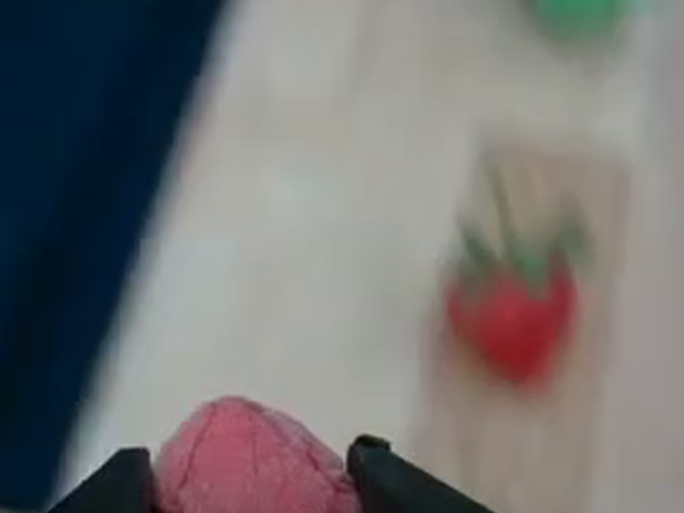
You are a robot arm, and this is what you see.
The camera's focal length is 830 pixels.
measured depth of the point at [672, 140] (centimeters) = 27.7
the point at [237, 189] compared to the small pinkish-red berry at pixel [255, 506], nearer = small pinkish-red berry at pixel [255, 506]
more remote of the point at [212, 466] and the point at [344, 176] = point at [344, 176]
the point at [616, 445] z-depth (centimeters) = 23.0
